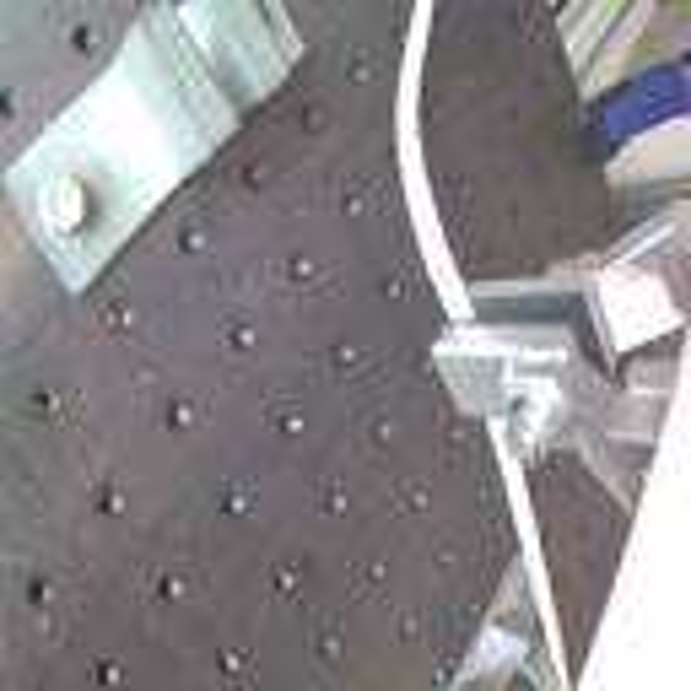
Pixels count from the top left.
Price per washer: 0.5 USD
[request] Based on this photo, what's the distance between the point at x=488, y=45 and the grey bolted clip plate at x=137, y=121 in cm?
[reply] 15.5 centimetres.
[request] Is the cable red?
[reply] No, it's white.
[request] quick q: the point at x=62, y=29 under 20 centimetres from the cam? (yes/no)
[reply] Yes.
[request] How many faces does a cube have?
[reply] A cube has six faces.
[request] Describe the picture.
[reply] A white cable passes through a metal clamp above a dark surface dotted with a grid of holes, with a bent metal bracket bolted on at the upper left.
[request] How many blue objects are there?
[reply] There is one blue object, at the upper right.
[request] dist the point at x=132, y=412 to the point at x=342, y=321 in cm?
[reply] 6.8 centimetres.
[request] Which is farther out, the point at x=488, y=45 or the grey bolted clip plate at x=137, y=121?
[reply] The point at x=488, y=45.
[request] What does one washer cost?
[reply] 0.5 USD
